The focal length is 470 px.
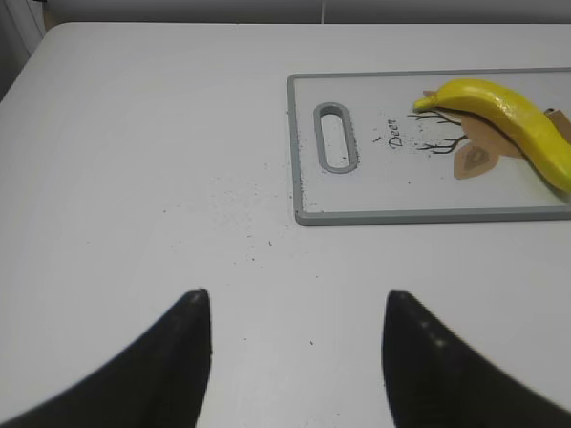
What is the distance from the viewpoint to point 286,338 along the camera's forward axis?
1.189 feet

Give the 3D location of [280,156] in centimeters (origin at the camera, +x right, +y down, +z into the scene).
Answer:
(-0.5, -6.0, 48.6)

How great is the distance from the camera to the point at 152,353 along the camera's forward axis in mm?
87

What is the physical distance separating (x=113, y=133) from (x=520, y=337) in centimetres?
43.5

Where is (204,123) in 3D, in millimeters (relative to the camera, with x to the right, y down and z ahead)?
(-90, -100, 519)

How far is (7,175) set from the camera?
0.47 metres

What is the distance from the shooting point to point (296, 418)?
12.88 inches

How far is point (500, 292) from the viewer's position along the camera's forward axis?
0.39 meters

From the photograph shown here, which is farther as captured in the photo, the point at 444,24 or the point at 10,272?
the point at 444,24

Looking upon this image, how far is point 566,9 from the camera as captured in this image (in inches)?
26.54

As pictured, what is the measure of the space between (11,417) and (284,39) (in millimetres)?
512

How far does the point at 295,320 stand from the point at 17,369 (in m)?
0.21

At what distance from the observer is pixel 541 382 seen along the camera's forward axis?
1.118 feet

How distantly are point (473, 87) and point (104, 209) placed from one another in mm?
397

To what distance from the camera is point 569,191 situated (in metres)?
0.43

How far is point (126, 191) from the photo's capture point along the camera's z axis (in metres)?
0.46

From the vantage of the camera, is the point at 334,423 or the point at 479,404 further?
the point at 334,423

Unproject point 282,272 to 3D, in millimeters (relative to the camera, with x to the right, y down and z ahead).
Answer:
(-3, 50, 399)

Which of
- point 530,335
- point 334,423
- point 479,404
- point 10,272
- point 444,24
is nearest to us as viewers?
point 479,404

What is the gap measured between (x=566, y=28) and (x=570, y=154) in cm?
31.1

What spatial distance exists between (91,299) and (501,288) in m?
0.34

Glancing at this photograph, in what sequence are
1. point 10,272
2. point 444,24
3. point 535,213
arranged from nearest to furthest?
point 10,272, point 535,213, point 444,24

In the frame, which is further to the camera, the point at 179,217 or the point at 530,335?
the point at 179,217
